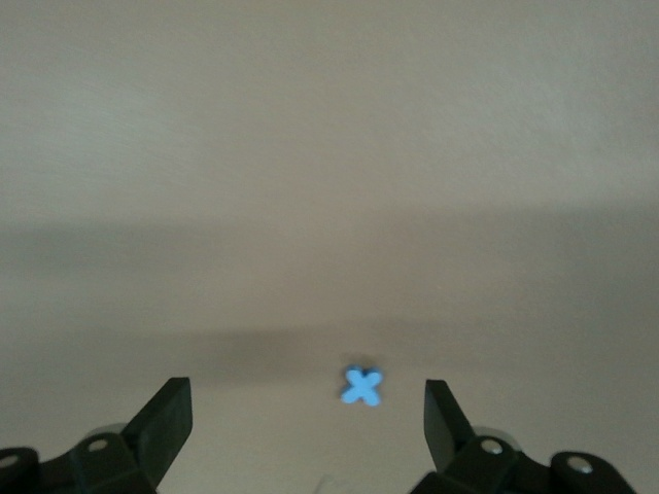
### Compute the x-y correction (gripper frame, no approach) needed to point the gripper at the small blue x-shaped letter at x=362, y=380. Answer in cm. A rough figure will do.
Go 3 centimeters right and 3 centimeters down.

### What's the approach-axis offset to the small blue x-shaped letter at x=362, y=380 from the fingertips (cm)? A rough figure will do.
About 9 centimeters.

